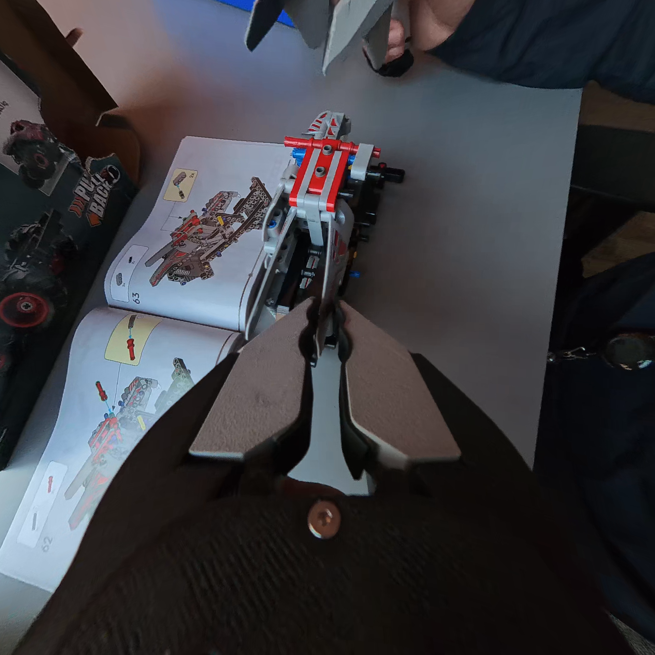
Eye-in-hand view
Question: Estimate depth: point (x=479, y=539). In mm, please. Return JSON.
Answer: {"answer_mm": 47}

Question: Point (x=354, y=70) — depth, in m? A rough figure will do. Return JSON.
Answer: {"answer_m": 0.29}

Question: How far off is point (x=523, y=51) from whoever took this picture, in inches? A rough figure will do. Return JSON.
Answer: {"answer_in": 9}

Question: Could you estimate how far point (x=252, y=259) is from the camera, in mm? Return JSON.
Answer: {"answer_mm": 232}

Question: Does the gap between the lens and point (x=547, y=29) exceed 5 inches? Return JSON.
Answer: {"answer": true}

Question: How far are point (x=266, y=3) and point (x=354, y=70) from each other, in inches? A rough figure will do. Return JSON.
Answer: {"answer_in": 6}

